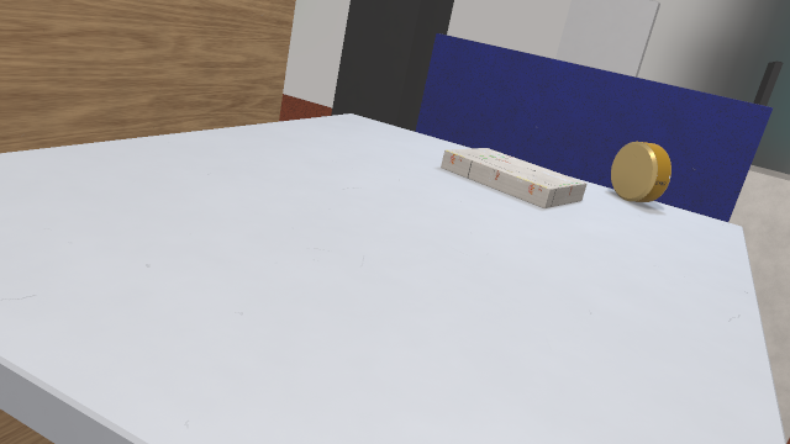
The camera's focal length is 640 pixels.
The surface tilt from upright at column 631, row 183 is 0 degrees.
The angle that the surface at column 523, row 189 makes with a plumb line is 0 degrees.
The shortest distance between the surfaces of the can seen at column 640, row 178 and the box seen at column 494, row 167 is 0.09 m.
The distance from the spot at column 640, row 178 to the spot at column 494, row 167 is 0.22 m.
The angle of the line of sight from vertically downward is 72 degrees.
